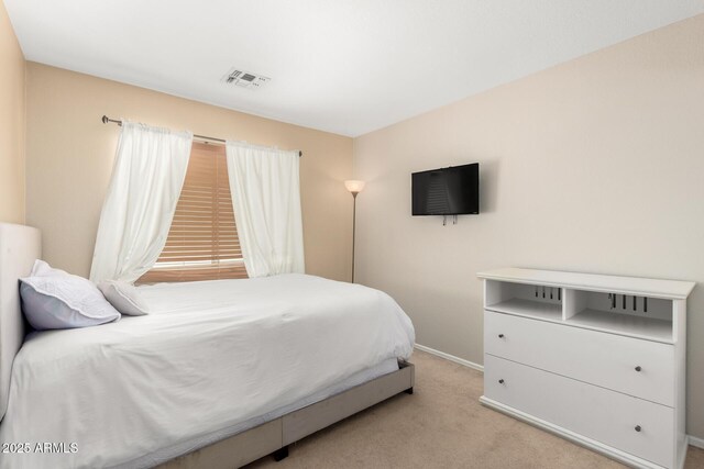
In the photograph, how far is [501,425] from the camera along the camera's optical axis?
7.12ft

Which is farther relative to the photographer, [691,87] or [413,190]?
[413,190]

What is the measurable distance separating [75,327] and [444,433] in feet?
6.93

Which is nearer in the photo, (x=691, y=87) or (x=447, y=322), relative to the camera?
(x=691, y=87)

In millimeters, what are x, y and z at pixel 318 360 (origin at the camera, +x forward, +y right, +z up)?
(2029, -203, -767)

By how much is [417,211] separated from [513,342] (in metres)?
1.58

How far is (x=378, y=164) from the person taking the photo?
4.10 metres

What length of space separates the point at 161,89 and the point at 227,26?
130 cm

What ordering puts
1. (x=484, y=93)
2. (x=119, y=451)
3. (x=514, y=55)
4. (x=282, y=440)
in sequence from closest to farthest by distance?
1. (x=119, y=451)
2. (x=282, y=440)
3. (x=514, y=55)
4. (x=484, y=93)

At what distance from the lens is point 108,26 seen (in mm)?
2104

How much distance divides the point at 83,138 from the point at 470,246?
11.2 feet

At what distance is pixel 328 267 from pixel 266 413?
2.48 m

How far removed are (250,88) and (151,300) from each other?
6.36 feet

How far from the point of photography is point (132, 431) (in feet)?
4.59

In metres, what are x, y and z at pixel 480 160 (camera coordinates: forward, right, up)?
(3.04, 1.16, 0.67)

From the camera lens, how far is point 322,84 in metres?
2.88

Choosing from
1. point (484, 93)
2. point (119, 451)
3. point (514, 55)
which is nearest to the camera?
point (119, 451)

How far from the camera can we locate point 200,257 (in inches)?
130

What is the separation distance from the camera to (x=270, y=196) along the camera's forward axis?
3.63 metres

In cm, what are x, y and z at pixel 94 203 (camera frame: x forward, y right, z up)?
(275, -212, 25)

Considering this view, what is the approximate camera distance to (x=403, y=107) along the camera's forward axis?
3389 mm

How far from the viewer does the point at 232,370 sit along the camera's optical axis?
173cm

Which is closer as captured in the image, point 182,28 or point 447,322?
point 182,28
